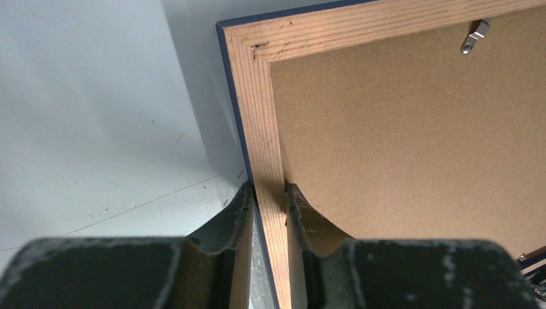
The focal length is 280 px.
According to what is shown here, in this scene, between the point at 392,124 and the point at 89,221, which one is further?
the point at 392,124

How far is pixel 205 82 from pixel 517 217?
33.4cm

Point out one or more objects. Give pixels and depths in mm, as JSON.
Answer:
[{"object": "small metal clip", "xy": [474, 37], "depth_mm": 142}]

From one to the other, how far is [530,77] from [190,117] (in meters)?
0.209

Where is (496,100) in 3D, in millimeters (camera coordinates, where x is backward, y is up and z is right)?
(-174, 34, 140)

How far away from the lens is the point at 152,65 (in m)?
0.107

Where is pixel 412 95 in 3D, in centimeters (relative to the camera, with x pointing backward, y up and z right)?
(-14.9, 3.2, 7.4)

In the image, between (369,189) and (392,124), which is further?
(369,189)

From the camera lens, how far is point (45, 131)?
0.106m

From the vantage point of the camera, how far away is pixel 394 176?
0.178m

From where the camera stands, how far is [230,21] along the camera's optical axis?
10.4 centimetres

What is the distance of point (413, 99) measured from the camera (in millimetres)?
150

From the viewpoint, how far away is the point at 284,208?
0.349ft

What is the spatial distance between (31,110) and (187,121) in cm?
5.5

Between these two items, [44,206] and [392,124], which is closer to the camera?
[44,206]

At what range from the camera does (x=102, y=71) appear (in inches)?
4.04

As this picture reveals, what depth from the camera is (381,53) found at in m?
0.130

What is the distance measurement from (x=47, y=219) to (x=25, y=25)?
8.2 cm
